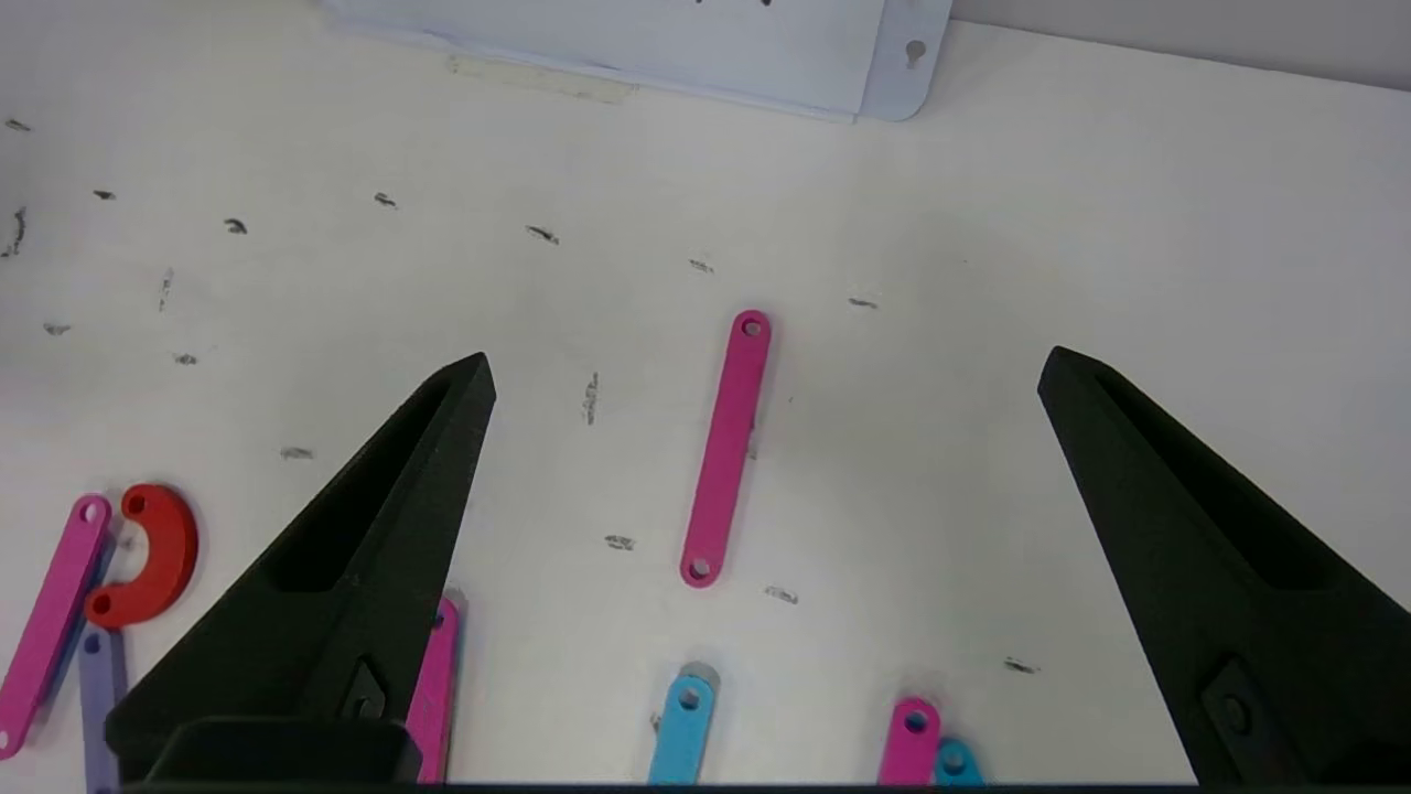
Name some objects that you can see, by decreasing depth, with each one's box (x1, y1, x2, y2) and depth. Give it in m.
- red curved piece: [85, 483, 197, 631], 0.351 m
- pink plastic bar: [0, 494, 111, 760], 0.348 m
- purple plastic bar: [78, 624, 127, 794], 0.344 m
- pink plastic bar: [680, 310, 772, 588], 0.329 m
- pink plastic bar: [406, 597, 460, 784], 0.318 m
- pink plastic bar: [877, 697, 941, 786], 0.293 m

